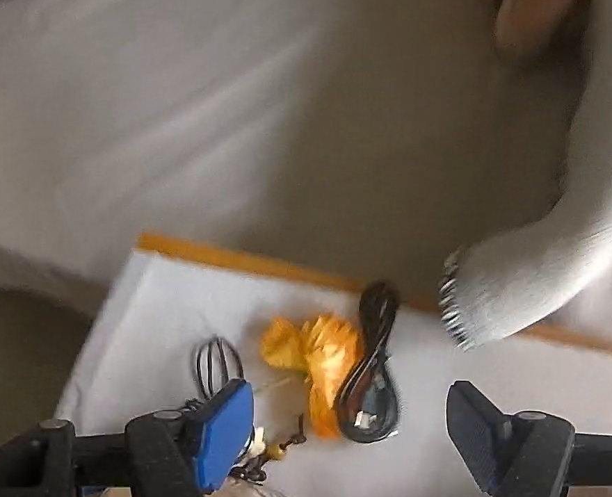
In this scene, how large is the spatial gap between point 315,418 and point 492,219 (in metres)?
0.211

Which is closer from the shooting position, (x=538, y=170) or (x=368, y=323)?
(x=368, y=323)

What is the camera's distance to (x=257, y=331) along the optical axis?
0.995 feet

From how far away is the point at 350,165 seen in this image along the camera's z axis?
17.01 inches

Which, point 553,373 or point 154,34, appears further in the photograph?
point 154,34

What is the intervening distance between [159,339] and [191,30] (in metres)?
0.442

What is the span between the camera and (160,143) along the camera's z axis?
1.692ft

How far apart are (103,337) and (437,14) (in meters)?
0.451

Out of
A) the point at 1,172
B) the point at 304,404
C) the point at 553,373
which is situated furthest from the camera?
the point at 1,172

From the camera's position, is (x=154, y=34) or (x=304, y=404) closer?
(x=304, y=404)

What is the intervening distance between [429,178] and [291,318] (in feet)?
0.585

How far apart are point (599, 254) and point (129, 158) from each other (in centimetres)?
47.0

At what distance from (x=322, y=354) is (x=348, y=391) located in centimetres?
2.3

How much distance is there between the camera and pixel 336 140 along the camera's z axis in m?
0.449

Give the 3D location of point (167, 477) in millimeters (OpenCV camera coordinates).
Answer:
(-21, 34, 70)

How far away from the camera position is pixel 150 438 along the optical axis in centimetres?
8.2

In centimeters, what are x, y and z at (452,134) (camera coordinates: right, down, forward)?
(12.3, -9.7, 42.0)

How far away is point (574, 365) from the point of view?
23.7cm

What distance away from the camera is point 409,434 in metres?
0.250

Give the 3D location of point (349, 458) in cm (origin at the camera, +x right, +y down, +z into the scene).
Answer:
(2.1, 10.8, 25.3)

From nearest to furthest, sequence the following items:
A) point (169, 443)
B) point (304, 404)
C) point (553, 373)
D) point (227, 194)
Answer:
point (169, 443) → point (553, 373) → point (304, 404) → point (227, 194)

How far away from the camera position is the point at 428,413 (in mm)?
252

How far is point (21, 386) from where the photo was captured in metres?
0.970
